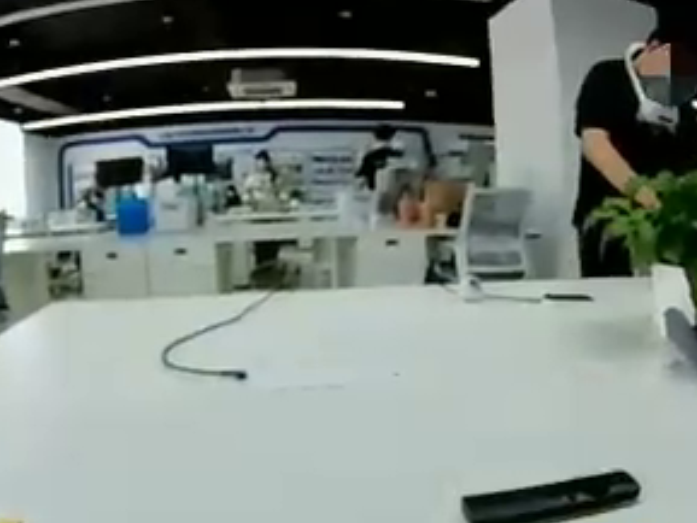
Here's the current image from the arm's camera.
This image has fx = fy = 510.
Where along the depth axis is point (15,189), counting from the camera in centimetres? Round it. Don't use digits.
Answer: four hundred forty centimetres
Check whether the distance from the camera to point (51,191) exceeds 210 centimetres. Yes or no?
Answer: yes
please estimate depth for point (133,97)
Answer in centimetres. Round it. Don't use digits.
Answer: four hundred seventy-one centimetres
distance from camera to point (507,490) in centimetres? Round it. Don't use digits.
Answer: thirty-six centimetres
